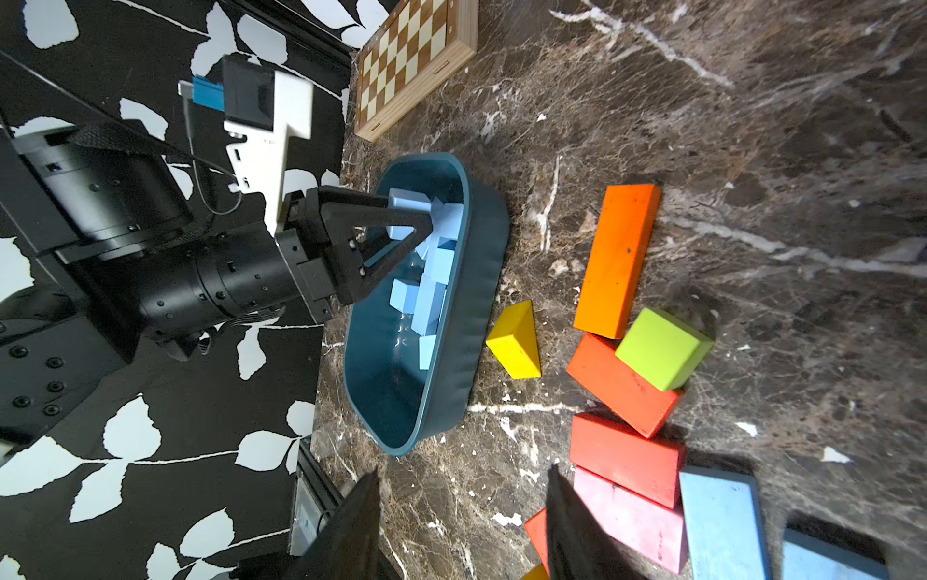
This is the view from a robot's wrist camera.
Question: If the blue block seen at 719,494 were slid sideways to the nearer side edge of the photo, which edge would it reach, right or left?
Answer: right

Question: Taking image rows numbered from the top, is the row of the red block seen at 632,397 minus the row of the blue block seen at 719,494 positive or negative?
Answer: negative

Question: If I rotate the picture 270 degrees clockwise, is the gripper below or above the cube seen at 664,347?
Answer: below

